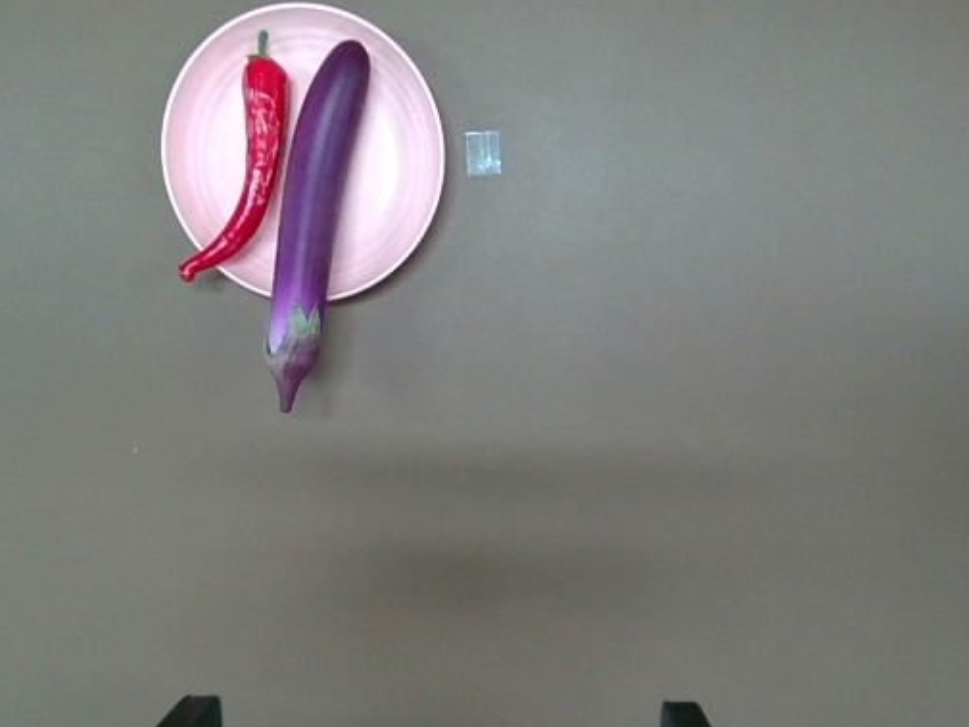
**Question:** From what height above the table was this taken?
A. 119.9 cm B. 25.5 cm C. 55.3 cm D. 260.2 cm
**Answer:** C

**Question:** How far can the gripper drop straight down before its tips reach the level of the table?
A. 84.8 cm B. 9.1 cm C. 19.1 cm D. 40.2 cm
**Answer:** D

